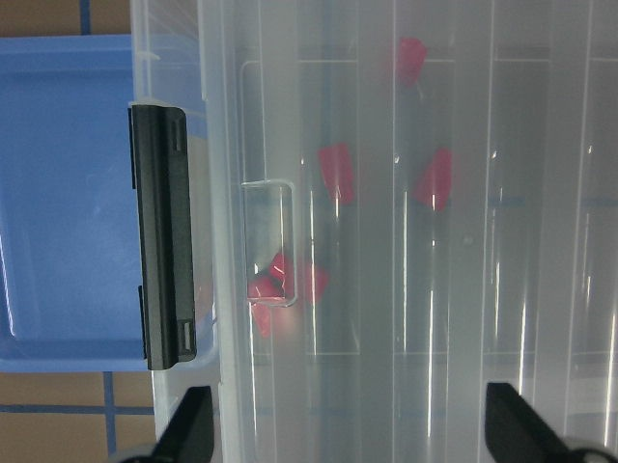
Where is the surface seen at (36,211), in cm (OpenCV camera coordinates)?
(-28.7, -2.3, 46.7)

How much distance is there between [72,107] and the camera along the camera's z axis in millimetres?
451

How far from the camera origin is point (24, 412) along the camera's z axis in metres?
0.503

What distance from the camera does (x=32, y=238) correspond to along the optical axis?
0.471 metres

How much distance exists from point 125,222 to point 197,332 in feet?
0.652

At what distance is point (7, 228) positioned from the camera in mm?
469

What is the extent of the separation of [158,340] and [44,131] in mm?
287

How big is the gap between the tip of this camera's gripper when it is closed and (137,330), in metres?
0.383

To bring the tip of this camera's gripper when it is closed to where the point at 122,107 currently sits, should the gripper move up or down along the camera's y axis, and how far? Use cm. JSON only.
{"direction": "up", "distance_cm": 18.4}

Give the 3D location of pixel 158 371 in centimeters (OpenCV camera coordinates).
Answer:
(-10.6, 9.6, 31.0)

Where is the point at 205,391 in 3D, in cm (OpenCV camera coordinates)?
(-3.3, 4.9, 14.0)

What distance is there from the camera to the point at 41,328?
484 millimetres

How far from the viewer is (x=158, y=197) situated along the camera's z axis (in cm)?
29.2

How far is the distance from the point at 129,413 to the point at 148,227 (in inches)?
12.11

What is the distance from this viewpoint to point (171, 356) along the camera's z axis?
1.010ft

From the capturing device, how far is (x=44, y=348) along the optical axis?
1.570 ft

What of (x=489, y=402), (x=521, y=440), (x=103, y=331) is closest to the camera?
(x=521, y=440)

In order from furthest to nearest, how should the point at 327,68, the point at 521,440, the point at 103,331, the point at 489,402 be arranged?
1. the point at 103,331
2. the point at 327,68
3. the point at 489,402
4. the point at 521,440

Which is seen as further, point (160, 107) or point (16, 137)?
point (16, 137)

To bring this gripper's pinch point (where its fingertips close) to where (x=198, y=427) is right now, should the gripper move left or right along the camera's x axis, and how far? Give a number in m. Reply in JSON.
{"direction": "left", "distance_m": 0.045}

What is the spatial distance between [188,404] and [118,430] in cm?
44.9

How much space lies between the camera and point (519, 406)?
0.408ft

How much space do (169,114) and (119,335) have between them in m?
0.295

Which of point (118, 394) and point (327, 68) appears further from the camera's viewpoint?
point (118, 394)

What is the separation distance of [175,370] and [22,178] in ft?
0.949

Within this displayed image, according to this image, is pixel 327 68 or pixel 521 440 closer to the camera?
pixel 521 440

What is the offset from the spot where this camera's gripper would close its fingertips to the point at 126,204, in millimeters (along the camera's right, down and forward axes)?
(-205, -88, 304)
